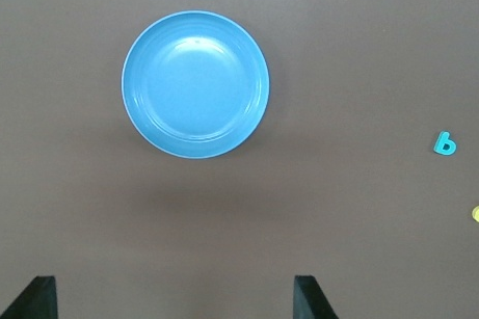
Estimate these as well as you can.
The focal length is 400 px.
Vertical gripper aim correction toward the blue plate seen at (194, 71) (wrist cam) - Up.
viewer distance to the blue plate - 551 mm.
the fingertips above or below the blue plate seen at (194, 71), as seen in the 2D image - Below.
